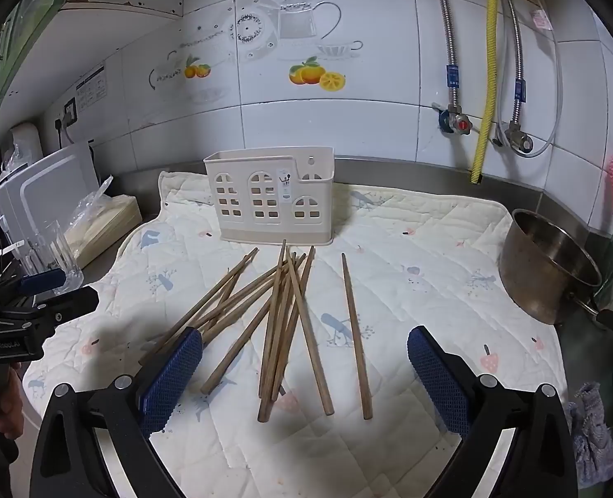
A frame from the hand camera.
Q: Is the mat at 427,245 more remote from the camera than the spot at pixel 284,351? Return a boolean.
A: true
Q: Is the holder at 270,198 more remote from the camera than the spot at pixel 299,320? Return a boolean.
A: true
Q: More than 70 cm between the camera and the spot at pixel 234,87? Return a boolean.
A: false
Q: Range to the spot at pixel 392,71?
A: Close to 0.342 m.
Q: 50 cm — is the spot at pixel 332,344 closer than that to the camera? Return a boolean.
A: true
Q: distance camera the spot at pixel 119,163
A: Looks like 0.541 m.
